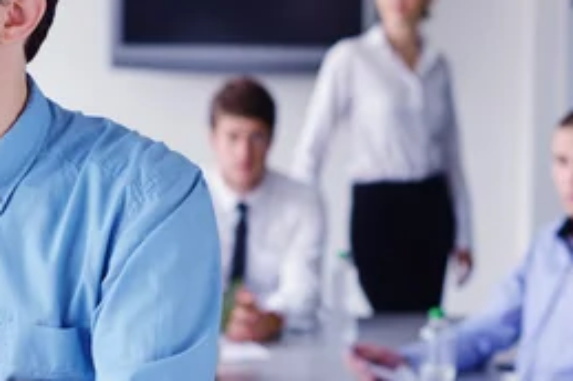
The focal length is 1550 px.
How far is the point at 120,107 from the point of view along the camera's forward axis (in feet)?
21.0

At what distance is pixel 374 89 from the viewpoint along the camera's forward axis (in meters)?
5.27

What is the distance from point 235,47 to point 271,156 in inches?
19.0

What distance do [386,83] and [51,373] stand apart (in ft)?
12.5

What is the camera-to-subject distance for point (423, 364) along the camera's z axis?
3.52 m

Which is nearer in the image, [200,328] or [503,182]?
[200,328]

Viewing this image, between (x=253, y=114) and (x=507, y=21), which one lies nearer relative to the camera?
(x=253, y=114)

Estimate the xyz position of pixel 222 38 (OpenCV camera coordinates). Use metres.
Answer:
(-0.26, -0.61, 6.25)

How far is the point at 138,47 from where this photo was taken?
6.21 m

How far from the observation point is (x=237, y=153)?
4.21 metres

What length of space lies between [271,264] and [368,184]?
1212mm

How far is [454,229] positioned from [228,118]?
4.89 feet

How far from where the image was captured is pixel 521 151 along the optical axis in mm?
6424

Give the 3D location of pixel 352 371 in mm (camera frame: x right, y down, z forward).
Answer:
(148, 405, 3522)

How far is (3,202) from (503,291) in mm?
2498

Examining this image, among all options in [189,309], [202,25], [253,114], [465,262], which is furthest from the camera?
[202,25]

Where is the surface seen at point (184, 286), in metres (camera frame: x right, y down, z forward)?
(-0.10, 0.09, 1.53)

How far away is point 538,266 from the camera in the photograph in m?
3.78

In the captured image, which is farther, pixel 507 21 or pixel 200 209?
pixel 507 21

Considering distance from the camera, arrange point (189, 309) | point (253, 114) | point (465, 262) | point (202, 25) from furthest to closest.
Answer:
1. point (202, 25)
2. point (465, 262)
3. point (253, 114)
4. point (189, 309)

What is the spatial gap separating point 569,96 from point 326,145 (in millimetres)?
1423

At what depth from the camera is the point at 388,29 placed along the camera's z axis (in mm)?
5231

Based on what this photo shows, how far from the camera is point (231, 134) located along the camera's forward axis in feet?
13.7
